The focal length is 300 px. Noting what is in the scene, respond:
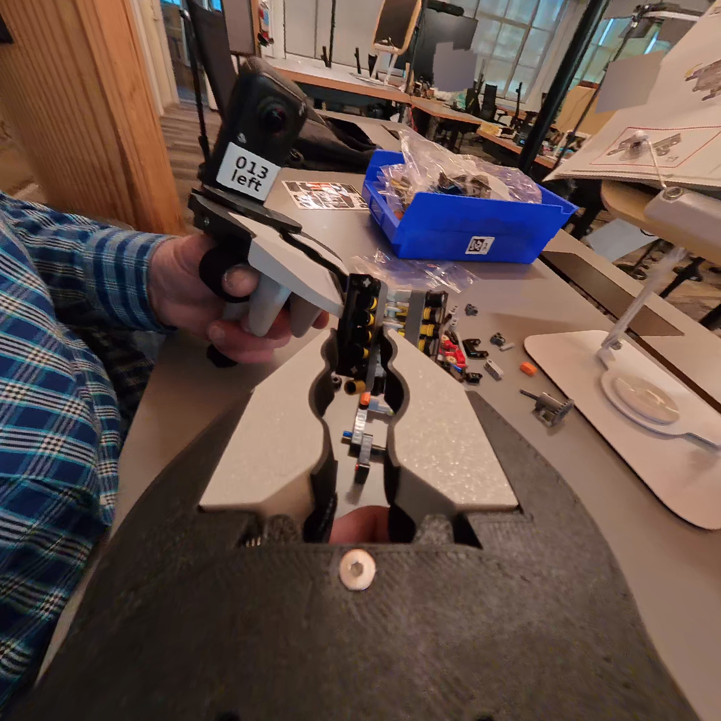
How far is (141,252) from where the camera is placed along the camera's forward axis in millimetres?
231

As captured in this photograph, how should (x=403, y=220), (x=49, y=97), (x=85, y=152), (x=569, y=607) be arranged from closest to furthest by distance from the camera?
(x=569, y=607), (x=403, y=220), (x=49, y=97), (x=85, y=152)

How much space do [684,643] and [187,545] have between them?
294mm

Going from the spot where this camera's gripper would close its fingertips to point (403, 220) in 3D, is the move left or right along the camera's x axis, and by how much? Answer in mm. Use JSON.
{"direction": "right", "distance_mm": 60}

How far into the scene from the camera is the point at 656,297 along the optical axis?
0.531 metres

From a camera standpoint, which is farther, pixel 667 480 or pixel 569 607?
pixel 667 480

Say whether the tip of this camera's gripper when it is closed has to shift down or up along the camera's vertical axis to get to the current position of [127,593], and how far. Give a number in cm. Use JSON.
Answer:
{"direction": "down", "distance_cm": 5.3}

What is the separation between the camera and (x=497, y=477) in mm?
68

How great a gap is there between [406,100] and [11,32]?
1.653 metres

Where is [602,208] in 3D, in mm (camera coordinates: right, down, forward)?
(1623, -1020, 2025)

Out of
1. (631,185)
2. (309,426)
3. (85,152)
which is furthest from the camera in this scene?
(85,152)

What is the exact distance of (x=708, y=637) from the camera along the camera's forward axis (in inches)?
7.34

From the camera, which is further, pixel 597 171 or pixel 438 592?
pixel 597 171

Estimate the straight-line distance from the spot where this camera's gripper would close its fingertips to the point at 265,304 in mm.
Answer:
65

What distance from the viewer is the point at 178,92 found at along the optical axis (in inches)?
184.56

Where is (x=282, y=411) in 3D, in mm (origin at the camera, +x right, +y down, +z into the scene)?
(-22, 15, 86)

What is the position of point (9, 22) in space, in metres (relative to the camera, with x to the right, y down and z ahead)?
(-0.461, -0.445, 0.398)

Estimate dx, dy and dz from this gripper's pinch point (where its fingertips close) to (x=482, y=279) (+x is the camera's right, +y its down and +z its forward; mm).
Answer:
(191, -112, 322)

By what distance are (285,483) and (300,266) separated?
11.8 centimetres

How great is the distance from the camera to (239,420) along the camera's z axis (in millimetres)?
83

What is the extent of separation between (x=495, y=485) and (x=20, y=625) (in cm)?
20.8

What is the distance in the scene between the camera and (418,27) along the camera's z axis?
1458mm

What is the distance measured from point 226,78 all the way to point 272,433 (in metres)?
1.263

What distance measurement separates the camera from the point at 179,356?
0.276 m

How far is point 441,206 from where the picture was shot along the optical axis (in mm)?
420

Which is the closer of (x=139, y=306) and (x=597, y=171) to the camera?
(x=139, y=306)

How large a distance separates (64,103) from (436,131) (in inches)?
224.89
